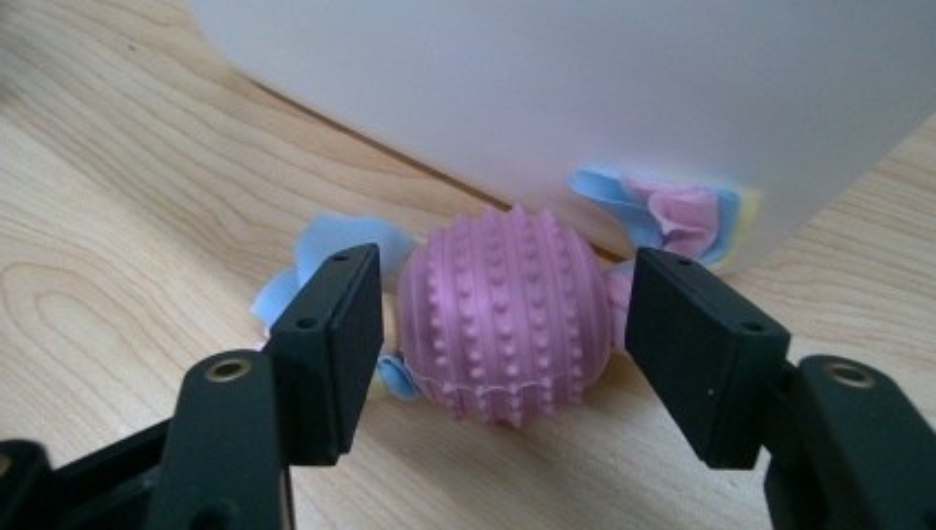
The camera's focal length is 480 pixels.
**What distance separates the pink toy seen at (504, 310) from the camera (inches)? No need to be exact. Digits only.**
4

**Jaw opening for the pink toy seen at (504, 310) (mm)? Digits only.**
43

